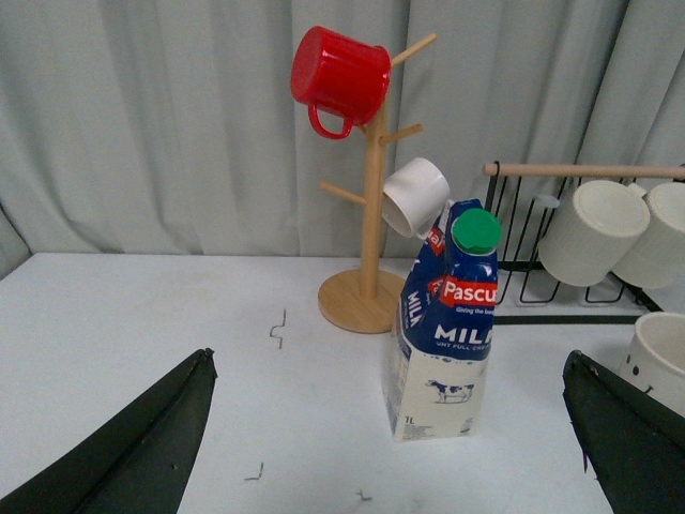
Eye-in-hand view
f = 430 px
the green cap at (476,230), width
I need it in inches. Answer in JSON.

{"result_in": 1.2}

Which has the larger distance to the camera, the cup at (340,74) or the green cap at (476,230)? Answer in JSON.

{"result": "cup"}

